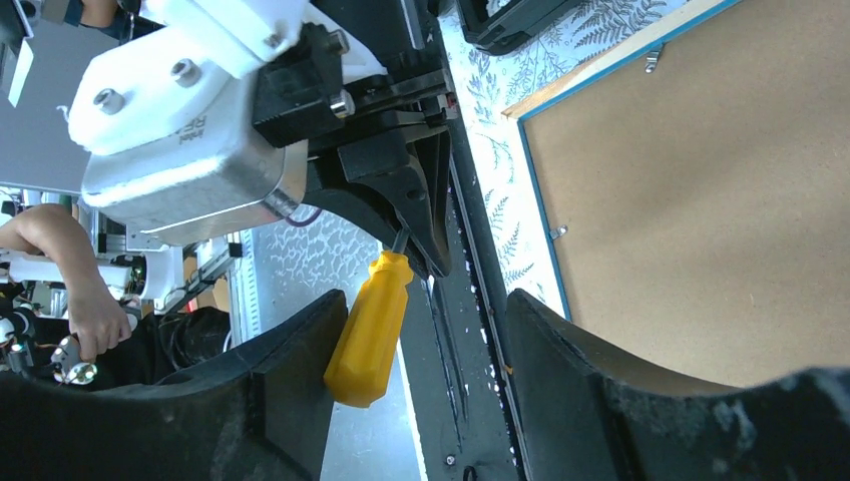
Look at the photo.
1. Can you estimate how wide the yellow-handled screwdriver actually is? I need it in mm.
About 15 millimeters across.
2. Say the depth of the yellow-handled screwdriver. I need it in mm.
Close to 124 millimeters.
